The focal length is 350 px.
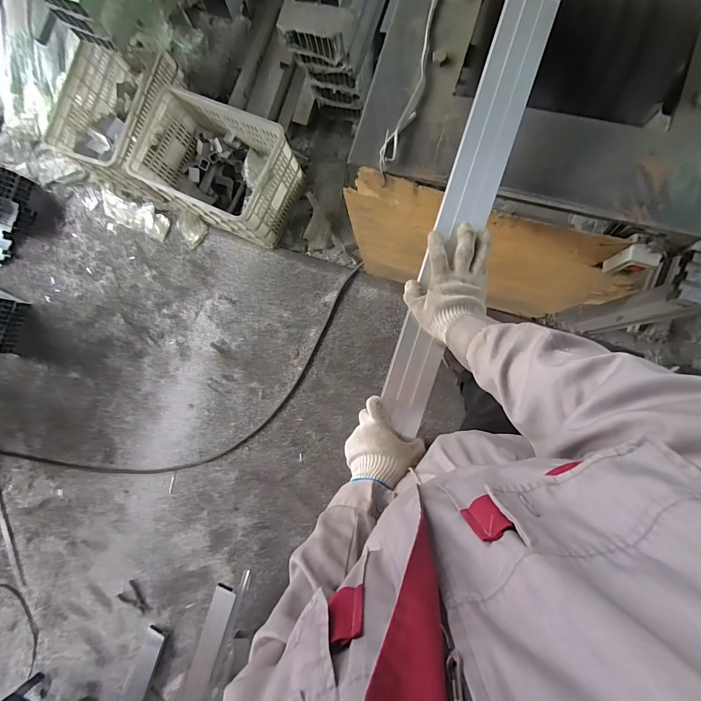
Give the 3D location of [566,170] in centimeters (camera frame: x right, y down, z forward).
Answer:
(36.3, -30.2, 59.5)

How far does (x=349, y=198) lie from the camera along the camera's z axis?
2.576 feet

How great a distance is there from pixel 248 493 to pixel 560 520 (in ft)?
4.615

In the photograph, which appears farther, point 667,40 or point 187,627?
point 187,627

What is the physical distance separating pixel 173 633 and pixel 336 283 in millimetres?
1565

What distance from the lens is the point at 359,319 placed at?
4.638 feet

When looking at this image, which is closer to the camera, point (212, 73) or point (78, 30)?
point (78, 30)

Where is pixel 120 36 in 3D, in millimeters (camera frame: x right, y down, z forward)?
(-623, -852, 961)

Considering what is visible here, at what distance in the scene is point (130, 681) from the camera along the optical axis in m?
1.428

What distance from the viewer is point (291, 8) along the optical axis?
102.0cm

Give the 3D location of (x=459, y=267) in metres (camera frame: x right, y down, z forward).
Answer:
(0.169, -0.129, 0.550)

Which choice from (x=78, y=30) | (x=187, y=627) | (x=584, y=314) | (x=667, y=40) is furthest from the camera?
(x=187, y=627)

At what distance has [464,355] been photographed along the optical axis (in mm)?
496

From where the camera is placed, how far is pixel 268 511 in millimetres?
1415

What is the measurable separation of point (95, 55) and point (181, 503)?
1.813 m

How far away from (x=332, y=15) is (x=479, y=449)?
1.241 metres

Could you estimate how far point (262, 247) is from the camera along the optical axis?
1.469m

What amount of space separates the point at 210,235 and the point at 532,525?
1.569m

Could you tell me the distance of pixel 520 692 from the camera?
150 mm

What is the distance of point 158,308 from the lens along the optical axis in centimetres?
151.7

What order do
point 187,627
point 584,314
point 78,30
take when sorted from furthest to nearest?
1. point 187,627
2. point 584,314
3. point 78,30

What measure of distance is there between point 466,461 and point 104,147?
5.638 feet

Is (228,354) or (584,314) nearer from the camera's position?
(584,314)
